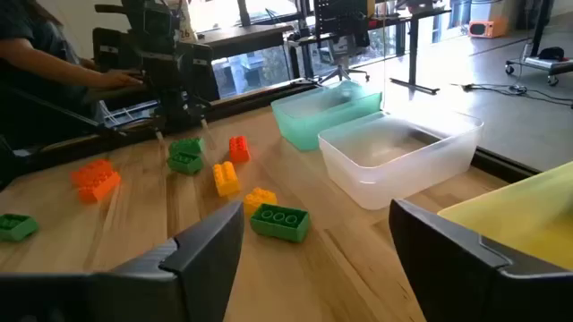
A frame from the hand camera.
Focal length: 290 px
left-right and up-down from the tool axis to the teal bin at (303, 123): right 0.7 centimetres, then down 5.4 centimetres
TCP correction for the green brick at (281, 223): left 2.3 centimetres, then down 12.5 centimetres
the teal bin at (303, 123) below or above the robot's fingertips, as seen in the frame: above
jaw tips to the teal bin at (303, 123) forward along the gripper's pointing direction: 37.8 centimetres
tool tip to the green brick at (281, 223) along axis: 18.8 centimetres
